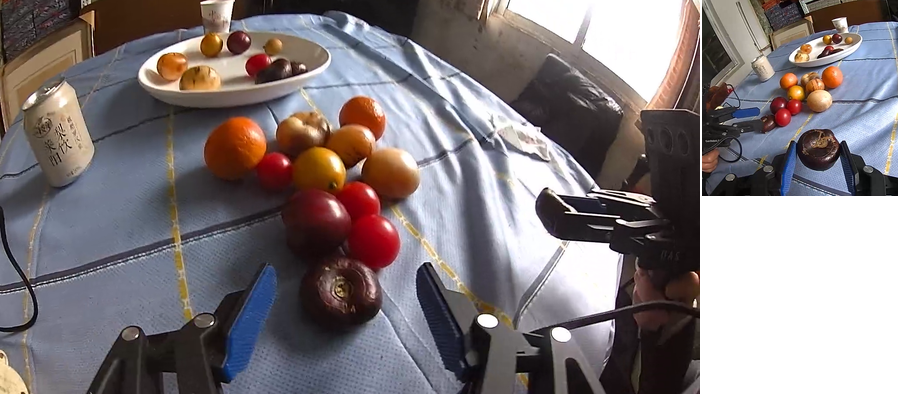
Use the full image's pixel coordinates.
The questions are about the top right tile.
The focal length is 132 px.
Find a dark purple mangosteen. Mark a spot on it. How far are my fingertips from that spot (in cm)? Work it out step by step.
Where the fingertips would meet: pixel (819, 147), depth ~ 12.9 cm
Dark purple mangosteen: pixel (818, 149), depth ~ 10.8 cm
Ahead = object depth - fingertip depth = 10.8 - 12.9 = -2.1 cm
Right of the fingertips ~ -0.1 cm
Down from the fingertips ~ -0.4 cm
Distance = sqrt(ahead**2 + right**2 + down**2) = sqrt((-2.1)**2 + (-0.1)**2 + (-0.4)**2) = 2.1 cm
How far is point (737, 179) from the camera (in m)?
0.06
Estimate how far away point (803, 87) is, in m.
0.30
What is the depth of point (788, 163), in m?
0.09
